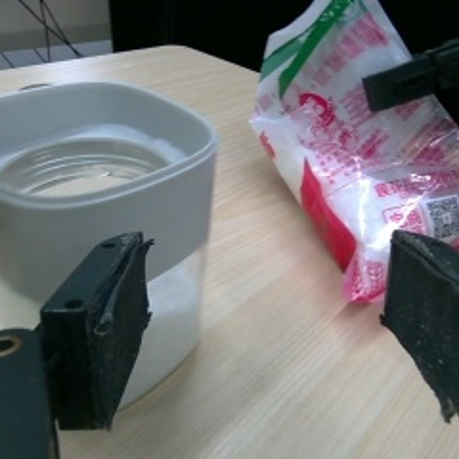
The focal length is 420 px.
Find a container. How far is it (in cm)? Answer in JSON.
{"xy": [88, 180], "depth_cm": 16.7}
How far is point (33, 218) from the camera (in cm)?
10.1
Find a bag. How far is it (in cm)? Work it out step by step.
Pixel: (375, 163)
Endpoints: (290, 187), (440, 104)
Size in the image = sqrt((440 - 290)^2 + (187 - 104)^2) = 171 px
True size ≈ 11.5 cm
Distance = focal length * true size / size in the image = 420 * 11.5 / 171 = 28.2 cm
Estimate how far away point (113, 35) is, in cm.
142.2
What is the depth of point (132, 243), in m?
0.106
